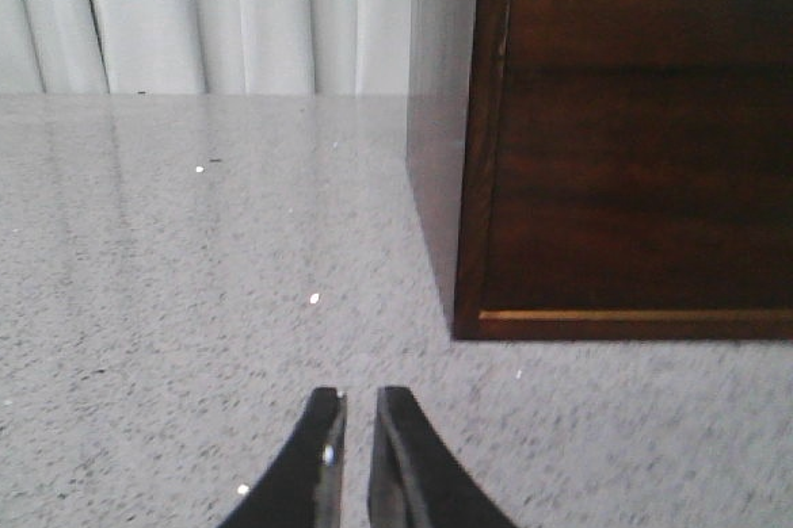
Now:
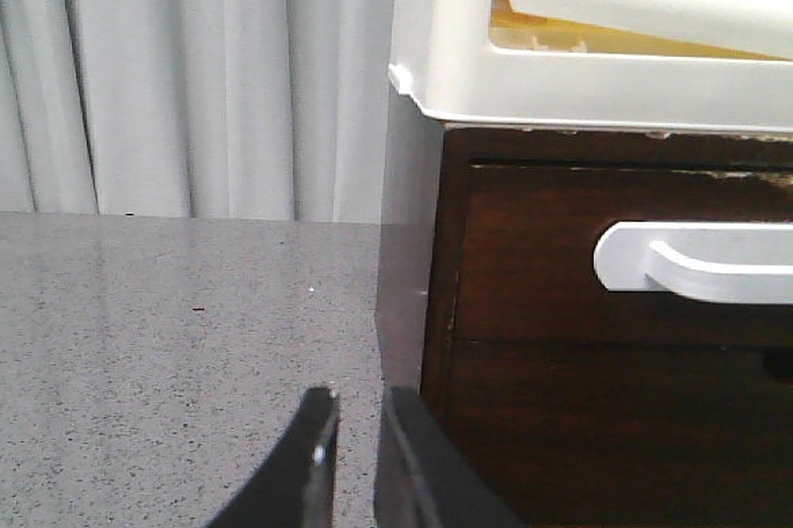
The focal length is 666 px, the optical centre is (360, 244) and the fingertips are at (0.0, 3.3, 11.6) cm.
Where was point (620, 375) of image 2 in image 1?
[702, 110]
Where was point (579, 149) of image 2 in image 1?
out of view
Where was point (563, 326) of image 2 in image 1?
[638, 45]
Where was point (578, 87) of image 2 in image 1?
out of view
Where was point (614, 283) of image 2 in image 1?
out of view
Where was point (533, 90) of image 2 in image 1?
out of view
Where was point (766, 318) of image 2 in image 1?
out of view
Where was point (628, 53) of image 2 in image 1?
out of view
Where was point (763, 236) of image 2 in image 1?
out of view
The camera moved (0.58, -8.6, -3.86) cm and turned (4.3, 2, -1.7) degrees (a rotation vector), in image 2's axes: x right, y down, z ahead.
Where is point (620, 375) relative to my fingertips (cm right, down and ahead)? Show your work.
In image 1: (702, 110)
Lens distortion: small
Without the rotation = (702, 110) rotated by (-4.3, -2, 1.7) degrees = (672, 173)
Shift in y = 173 - 375 = -202 px
Pixels from centre = 173 - 244 = -71 px
Depth = (focal length * move down - pixels from centre * move ahead) / shift = (666 * (-8.6) - (-71) * (-3.86)) / (-202) = (-5727.6 - 274.06) / (-202) = -6001.66 / (-202) = 29.7 cm
Right of the camera = (x - centre x) * depth / focal length = (620 - 360) * 29.7 / 666 = 11.6 cm
Down from the camera = (y - centre y) * depth / focal length = (375 - 244) * 29.7 / 666 = 5.8 cm
From the fingertips = (right, down, depth) - fingertips = (11.6, 5.8, 29.7) - (0.0, 3.3, 11.6) = (11.6, 2.5, 18.1) cm
Between the fingers? no
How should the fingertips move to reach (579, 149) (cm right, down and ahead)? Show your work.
In image 1: out of view, so can't triangulate
Estimated depth: about 26.5 cm
Right of the camera = (x - centre x) * depth / focal length = (579 - 360) * 26.5 / 666 = 8.7 cm
Down from the camera = (y - centre y) * depth / focal length = (149 - 244) * 26.5 / 666 = -3.8 cm
From the fingertips = (right, down, depth) - fingertips = (8.7, -3.8, 26.5) - (0.0, 3.3, 11.6) = (8.7, -7.1, 14.9) cm
Between the fingers? no
